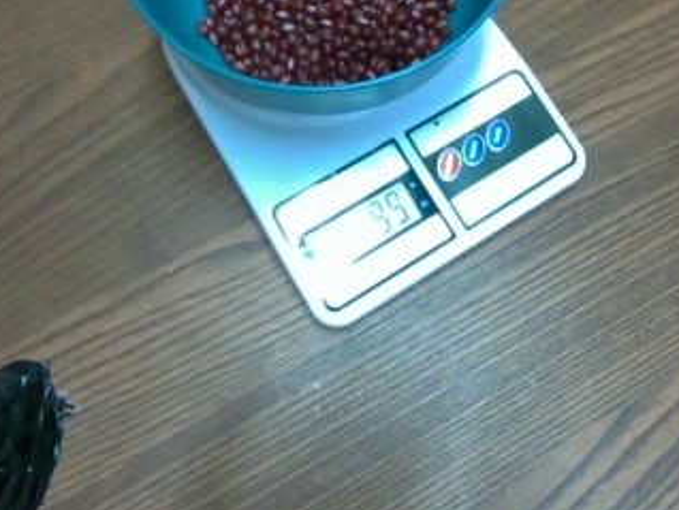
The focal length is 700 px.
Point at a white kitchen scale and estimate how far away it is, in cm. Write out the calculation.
Pixel: (383, 186)
Endpoints: (244, 191), (507, 41)
Span in pixels = sqrt((507 - 244)**2 + (191 - 41)**2) = 303 px
True span ~ 15.0 cm
Depth = focal length * true span / span in pixels = 700 * 15.0 / 303 = 34.7 cm
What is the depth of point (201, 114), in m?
0.334
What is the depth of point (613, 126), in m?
0.365
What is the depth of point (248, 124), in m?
0.331
